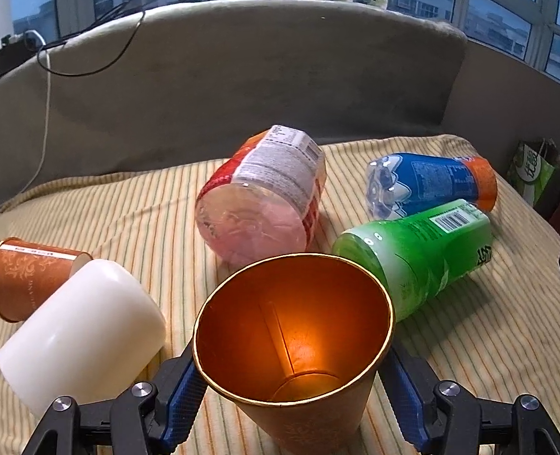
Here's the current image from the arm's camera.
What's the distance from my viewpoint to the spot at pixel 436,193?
21.5 centimetres, roughly.
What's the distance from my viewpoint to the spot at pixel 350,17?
30.5 centimetres, roughly.
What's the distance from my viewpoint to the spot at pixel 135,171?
36.3 centimetres, roughly.
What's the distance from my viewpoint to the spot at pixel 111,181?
34.5 centimetres, roughly.
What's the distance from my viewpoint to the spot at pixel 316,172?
21.5 centimetres, roughly.
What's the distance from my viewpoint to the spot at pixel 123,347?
12.5 centimetres, roughly.
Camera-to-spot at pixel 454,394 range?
I'd say 6.2 centimetres.
